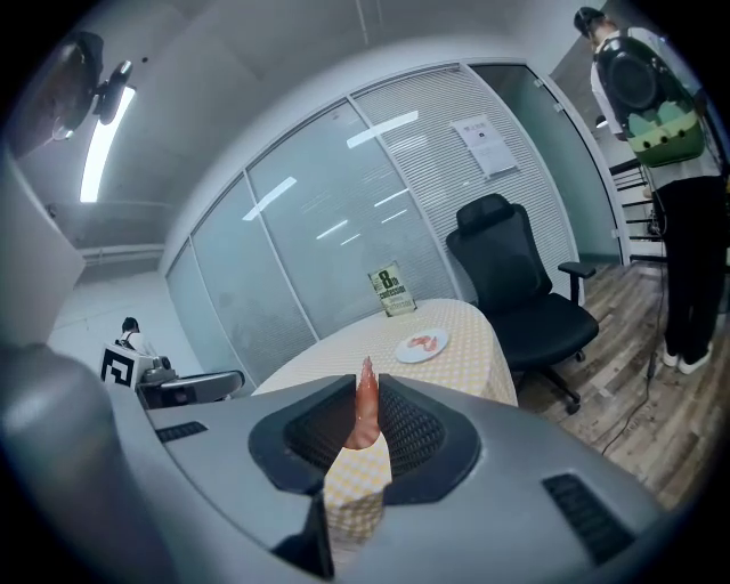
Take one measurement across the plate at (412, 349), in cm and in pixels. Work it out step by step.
Real span ~ 14.7 cm
Edges: (396, 354), (447, 337)
Apparent span = sqrt((447 - 396)**2 + (354 - 337)**2) = 54 px
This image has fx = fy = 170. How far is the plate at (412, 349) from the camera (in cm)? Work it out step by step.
Depth = focal length * real span / apparent span = 170 * 14.7 / 54 = 46.3 cm
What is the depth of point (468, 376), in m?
0.269
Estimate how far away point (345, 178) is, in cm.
106.3
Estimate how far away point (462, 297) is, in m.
1.051
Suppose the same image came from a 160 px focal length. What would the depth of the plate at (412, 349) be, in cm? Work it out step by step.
Depth = focal length * real span / apparent span = 160 * 14.7 / 54 = 43.6 cm
